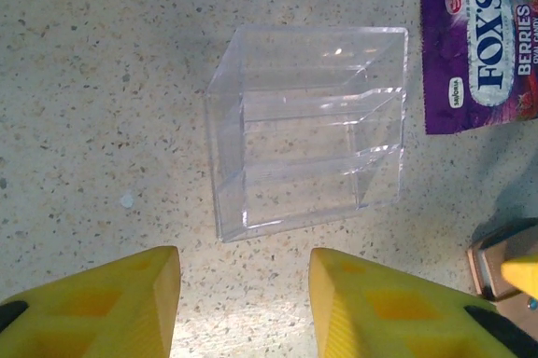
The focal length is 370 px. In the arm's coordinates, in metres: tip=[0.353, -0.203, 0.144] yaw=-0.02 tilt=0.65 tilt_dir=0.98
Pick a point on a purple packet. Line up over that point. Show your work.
Purple packet: at (481, 46)
Where the gripper would land: (161, 204)
Error right in the image ~ 0.232 m
Error up in the image ~ 0.113 m
Image right, in the arm's axes = (cos(yaw), sin(yaw)) = (cos(-0.02), sin(-0.02)) = (1.000, -0.020)
Image up, in the arm's axes = (-sin(yaw), cos(yaw)) = (0.020, 1.000)
Move = error right * image right + error up * image up = 0.232 * (1.000, -0.020) + 0.113 * (0.020, 1.000) = (0.234, 0.108) m
New position = tip + move = (0.353, -0.203) + (0.234, 0.108) = (0.587, -0.095) m
Distance to move = sqrt(0.234**2 + 0.108**2) = 0.258 m
Lined up before the move (within 0.02 m)? 0.258 >= 0.02, so no
